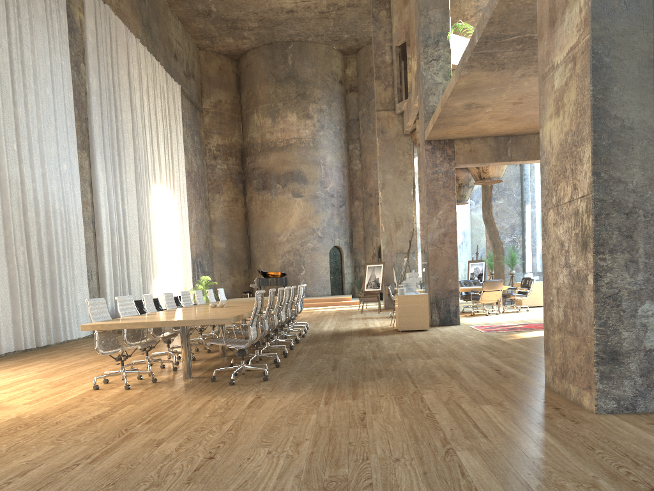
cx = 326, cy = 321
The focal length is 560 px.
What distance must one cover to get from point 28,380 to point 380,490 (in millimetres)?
6032

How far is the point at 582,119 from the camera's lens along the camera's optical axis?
4.19 metres

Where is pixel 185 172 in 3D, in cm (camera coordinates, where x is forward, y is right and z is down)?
(2205, -556, -586)

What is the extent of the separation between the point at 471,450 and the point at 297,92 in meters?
24.0

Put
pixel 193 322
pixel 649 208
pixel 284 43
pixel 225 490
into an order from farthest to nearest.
pixel 284 43, pixel 193 322, pixel 649 208, pixel 225 490

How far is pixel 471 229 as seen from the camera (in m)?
26.8

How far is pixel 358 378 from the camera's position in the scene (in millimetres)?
6221

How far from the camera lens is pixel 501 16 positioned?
6087mm

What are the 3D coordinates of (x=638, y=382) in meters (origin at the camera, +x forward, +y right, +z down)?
(4.17, 2.32, 0.45)

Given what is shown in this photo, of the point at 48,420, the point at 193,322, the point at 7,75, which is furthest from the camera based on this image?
the point at 7,75

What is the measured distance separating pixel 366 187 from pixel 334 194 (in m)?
1.69

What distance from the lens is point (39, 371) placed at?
802cm

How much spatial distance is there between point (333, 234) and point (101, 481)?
23.0 meters

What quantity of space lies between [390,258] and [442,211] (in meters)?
7.01

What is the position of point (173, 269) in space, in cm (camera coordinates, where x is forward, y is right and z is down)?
(1948, -533, -180)

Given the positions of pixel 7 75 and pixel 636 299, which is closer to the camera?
pixel 636 299

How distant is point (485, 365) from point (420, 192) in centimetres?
1392

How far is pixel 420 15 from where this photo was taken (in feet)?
37.4

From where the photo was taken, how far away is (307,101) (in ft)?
81.6

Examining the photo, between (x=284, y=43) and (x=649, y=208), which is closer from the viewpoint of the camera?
(x=649, y=208)

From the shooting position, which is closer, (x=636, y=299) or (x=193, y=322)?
(x=636, y=299)

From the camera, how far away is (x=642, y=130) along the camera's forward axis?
4035 millimetres

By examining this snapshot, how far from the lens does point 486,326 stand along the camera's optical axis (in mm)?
11220
